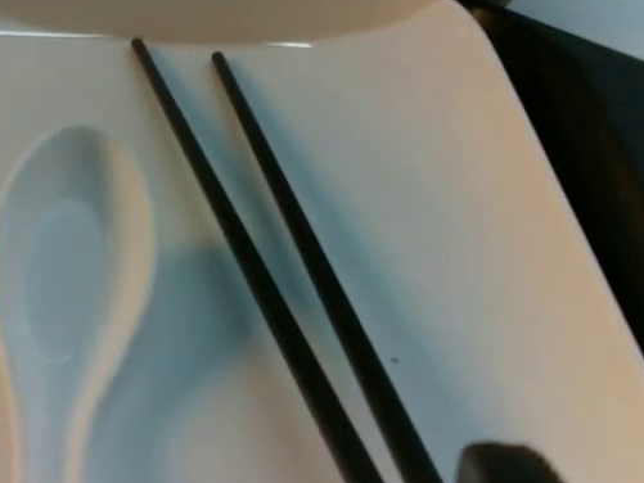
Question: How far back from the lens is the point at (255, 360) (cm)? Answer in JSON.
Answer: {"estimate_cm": 27.6}

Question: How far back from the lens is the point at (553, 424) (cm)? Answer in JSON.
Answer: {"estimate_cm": 27.8}

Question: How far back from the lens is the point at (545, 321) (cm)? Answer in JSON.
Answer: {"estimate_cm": 30.2}

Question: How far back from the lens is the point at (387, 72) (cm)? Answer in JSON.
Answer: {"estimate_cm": 36.6}

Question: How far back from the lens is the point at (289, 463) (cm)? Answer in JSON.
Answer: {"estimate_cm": 25.7}

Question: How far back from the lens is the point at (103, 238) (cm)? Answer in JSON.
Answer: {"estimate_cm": 29.7}

